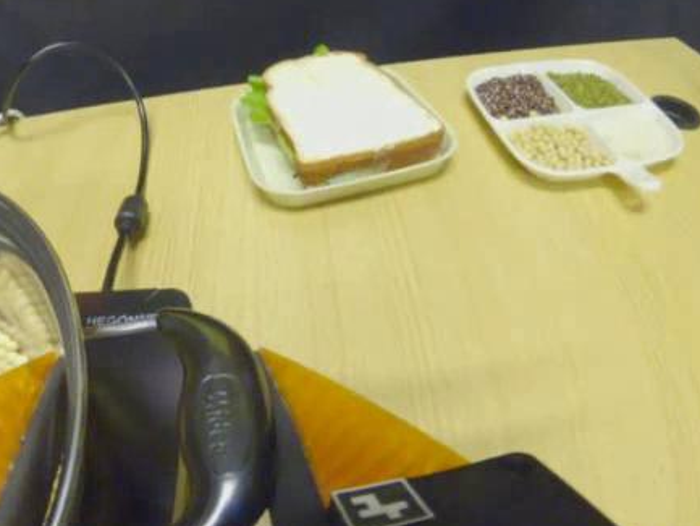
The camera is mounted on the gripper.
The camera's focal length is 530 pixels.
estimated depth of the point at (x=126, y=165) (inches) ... 15.2
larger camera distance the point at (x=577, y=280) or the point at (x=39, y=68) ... point at (x=39, y=68)
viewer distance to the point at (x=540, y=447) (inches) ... 8.9
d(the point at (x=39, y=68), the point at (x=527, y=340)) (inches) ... 23.7
